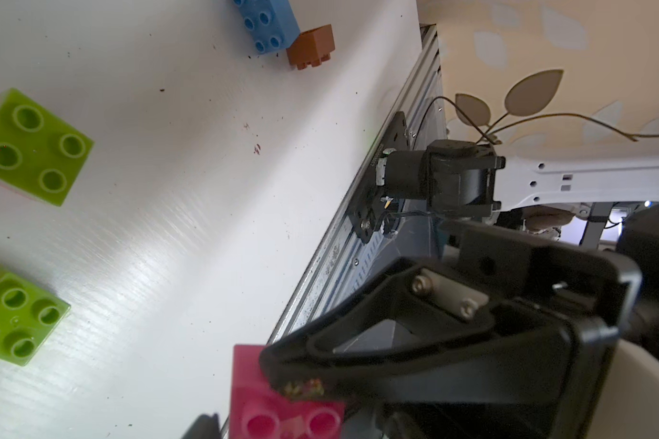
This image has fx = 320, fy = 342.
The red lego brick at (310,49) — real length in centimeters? 4 cm.
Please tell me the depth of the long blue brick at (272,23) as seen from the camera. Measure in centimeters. 23 cm.
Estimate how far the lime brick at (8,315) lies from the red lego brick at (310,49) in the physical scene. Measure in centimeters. 27 cm.
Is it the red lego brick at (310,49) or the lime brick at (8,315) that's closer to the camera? The lime brick.
